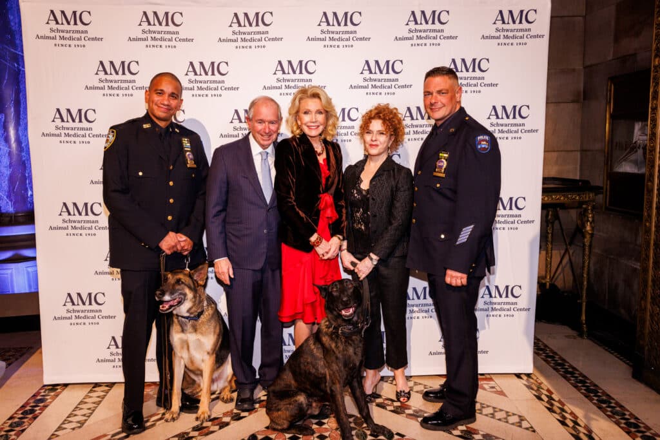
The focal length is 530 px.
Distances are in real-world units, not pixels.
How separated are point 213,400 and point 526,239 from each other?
2.49 metres

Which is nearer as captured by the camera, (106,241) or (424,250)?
(424,250)

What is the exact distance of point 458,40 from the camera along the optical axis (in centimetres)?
369

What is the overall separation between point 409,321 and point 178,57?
2525 mm

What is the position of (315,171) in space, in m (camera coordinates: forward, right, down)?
(3.22, -0.09, -0.30)

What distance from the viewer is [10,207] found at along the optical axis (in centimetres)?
549

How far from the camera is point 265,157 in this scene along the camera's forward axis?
3318 mm

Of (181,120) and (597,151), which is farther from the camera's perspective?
(597,151)

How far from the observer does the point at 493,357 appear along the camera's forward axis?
13.0 ft

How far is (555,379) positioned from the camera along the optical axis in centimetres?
380

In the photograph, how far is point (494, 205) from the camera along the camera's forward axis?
113 inches

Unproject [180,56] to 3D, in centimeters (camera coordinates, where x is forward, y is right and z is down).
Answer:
(364, -104, -113)

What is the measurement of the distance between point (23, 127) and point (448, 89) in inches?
179

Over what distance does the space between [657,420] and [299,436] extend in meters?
2.15

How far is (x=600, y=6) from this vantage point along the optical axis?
5297mm

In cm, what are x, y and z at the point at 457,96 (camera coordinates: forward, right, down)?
(311, 75, -73)

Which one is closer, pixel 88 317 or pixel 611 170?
pixel 88 317

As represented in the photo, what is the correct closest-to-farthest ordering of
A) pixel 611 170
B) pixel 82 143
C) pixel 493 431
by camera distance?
pixel 493 431 < pixel 82 143 < pixel 611 170

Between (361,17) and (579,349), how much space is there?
3.17m

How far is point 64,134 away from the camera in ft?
11.9

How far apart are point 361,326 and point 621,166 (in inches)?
138

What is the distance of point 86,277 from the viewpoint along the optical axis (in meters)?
3.77

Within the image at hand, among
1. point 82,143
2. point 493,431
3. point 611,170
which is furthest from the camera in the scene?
point 611,170
